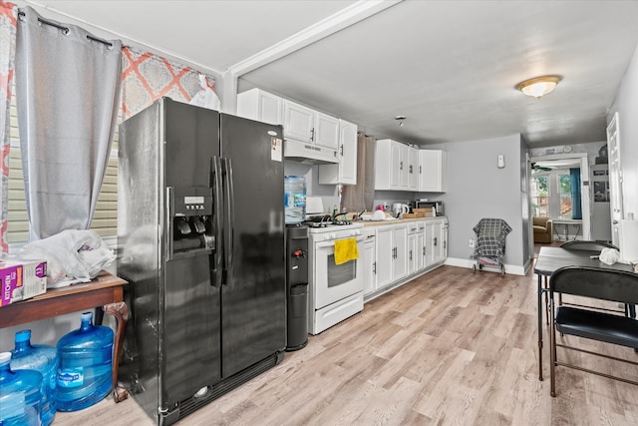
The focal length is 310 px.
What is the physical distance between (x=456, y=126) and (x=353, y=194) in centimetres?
206

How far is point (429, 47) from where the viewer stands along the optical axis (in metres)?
2.47

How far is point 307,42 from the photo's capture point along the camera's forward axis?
2.35 m

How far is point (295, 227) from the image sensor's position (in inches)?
102

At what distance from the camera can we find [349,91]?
3424 mm

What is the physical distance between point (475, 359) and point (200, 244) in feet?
7.32

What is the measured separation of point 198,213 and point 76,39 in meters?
1.55

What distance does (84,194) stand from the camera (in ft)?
7.00

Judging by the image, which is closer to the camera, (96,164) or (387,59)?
(96,164)

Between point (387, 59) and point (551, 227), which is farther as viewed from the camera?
point (551, 227)

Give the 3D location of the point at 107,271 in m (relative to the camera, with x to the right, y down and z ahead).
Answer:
(-1.46, 0.40, 2.12)

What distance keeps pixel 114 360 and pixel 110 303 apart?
0.39m

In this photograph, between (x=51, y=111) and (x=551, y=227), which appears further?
(x=551, y=227)

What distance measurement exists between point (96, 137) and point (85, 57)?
0.55 meters

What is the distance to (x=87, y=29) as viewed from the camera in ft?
7.25

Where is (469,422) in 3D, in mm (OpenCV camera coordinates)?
(839, 1170, 1727)

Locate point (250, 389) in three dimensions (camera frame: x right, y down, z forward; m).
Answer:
(-0.45, 1.16, 2.04)

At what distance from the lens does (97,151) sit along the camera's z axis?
2.21 meters

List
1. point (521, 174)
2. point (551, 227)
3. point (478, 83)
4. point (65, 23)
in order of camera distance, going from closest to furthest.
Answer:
point (65, 23) → point (478, 83) → point (521, 174) → point (551, 227)

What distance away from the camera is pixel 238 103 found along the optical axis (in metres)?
3.01

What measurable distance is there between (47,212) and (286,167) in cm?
213

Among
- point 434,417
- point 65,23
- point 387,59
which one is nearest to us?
point 434,417

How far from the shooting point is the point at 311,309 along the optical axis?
2828mm
